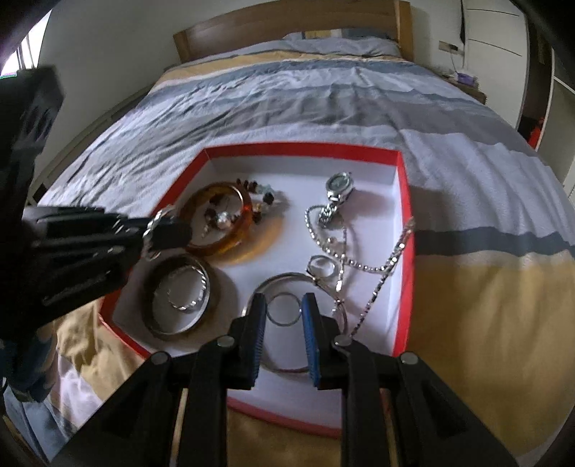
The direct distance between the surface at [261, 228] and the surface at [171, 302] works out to ninety-eight millimetres.
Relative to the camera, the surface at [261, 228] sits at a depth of one hundred eighty-three millimetres.
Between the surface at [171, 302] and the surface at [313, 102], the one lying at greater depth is the surface at [313, 102].
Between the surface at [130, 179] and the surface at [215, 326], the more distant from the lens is the surface at [130, 179].
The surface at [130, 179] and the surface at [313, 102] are three hundred fifty millimetres apart.
